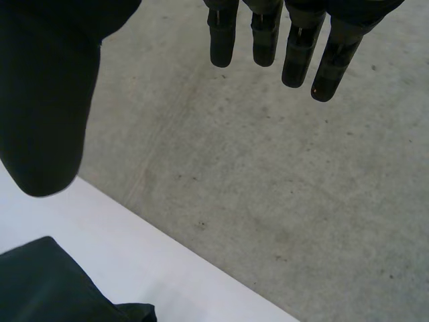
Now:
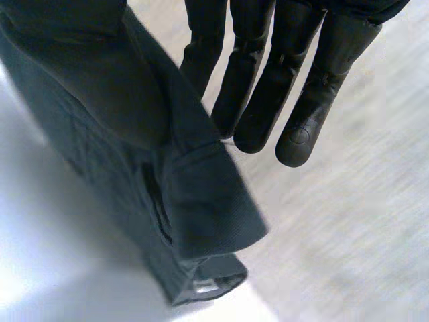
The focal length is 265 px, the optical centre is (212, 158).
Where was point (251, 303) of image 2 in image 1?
[220, 280]
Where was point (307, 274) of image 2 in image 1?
[256, 242]
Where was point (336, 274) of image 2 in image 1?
[276, 235]
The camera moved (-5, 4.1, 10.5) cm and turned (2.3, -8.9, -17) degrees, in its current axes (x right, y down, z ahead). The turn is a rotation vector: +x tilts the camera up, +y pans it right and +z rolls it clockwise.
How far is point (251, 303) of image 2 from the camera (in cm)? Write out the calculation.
In image 1: (220, 280)
Lens distortion: small
With the camera's turn undone = (220, 280) rotated by (-2.3, 8.9, 17) degrees = (223, 297)
Parallax in x = 223 - 251 = -28 px
Pixels from centre = 223 - 212 = 11 px
Depth = (focal length × move right - pixels from centre × move ahead) / parallax = (265 × (-5) - 11 × 10.5) / (-28) = (-1325 - 115.5) / (-28) = -1440.5 / (-28) = 51.4 cm
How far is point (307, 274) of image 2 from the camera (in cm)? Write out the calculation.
In image 1: (256, 242)
Lens distortion: small
With the camera's turn undone = (256, 242) rotated by (-2.3, 8.9, 17) degrees = (270, 273)
Parallax in x = 270 - 307 = -37 px
Pixels from centre = 270 - 212 = 58 px
Depth = (focal length × move right - pixels from centre × move ahead) / parallax = (265 × (-5) - 58 × 10.5) / (-37) = (-1325 - 609) / (-37) = -1934 / (-37) = 52.3 cm
